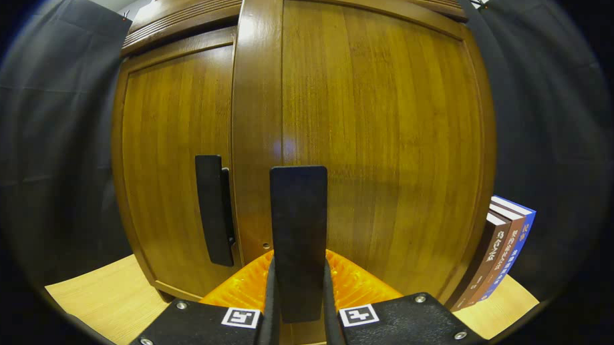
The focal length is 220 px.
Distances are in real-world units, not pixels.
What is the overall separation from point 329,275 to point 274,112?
12.4 centimetres

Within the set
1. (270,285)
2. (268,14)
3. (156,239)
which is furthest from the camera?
(156,239)

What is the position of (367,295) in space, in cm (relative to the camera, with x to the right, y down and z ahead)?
(2.9, 6.7, 8.3)

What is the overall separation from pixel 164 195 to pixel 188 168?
7.2 centimetres

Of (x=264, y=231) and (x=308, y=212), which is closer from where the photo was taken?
(x=308, y=212)

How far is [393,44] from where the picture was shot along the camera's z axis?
0.156 m

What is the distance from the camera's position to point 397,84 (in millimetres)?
163

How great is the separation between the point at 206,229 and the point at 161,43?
32.5 cm

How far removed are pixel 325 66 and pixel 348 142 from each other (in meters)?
0.073

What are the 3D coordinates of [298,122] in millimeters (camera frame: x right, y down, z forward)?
(-6, -42, 156)

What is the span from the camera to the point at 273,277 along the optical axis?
0.107 metres

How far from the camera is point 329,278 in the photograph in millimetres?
104

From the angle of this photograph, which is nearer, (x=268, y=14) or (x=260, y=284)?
(x=260, y=284)

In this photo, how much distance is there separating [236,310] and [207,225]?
0.549ft

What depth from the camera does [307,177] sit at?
0.112 metres

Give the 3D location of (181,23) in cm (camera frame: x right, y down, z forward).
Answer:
(-18.6, -25.1, 20.3)

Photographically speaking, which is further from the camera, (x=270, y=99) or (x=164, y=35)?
(x=164, y=35)

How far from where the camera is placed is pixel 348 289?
0.091m

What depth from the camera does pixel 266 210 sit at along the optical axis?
146 mm

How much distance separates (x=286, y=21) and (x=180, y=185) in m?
0.255

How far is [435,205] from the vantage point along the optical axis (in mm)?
188

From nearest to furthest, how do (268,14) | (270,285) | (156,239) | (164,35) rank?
(270,285) < (268,14) < (164,35) < (156,239)

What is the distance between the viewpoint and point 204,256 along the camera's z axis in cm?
27.2
